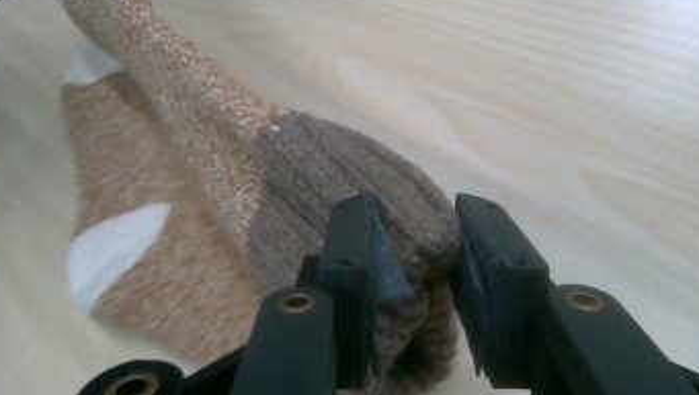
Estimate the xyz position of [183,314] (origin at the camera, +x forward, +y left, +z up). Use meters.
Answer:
(0.201, 0.073, -0.052)

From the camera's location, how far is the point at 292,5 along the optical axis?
29.8 cm

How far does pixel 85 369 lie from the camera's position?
0.216 meters

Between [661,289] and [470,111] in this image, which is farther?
[470,111]

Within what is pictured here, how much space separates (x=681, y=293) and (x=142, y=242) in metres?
0.233

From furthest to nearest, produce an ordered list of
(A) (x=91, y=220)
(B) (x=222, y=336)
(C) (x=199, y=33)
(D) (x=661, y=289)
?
(C) (x=199, y=33) > (A) (x=91, y=220) > (B) (x=222, y=336) > (D) (x=661, y=289)

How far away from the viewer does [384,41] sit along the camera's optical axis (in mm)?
256

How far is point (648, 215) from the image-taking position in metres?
0.167

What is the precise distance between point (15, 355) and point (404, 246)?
0.779 ft

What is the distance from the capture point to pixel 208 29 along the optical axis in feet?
1.032

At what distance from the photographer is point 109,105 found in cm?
28.8

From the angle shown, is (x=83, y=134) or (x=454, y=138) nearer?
(x=454, y=138)

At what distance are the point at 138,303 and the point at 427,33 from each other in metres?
0.203

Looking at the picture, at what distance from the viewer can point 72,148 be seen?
280 millimetres

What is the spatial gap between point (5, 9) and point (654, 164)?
52.8 cm

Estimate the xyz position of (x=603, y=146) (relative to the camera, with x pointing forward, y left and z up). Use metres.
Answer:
(0.186, -0.110, 0.022)

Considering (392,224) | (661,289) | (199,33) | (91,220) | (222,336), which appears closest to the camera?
(392,224)

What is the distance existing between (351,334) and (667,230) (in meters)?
0.151

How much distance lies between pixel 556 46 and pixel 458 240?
172 mm

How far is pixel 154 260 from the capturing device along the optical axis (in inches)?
8.58

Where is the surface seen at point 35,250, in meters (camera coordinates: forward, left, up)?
(0.265, 0.181, -0.031)

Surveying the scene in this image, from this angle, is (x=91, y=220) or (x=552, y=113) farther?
(x=91, y=220)

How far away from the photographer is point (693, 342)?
14.4 centimetres
